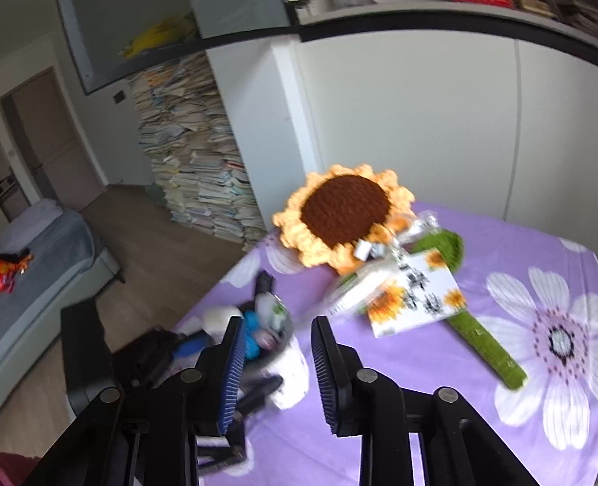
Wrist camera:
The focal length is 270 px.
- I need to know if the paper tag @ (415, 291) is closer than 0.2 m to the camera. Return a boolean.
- False
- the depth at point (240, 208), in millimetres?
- Roughly 1142 mm
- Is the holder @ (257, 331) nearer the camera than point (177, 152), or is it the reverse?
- The holder @ (257, 331)
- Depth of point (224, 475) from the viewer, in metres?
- Roughly 0.180 m
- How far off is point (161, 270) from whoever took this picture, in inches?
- Roughly 51.4 in
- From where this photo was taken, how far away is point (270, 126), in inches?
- Roughly 27.0 in
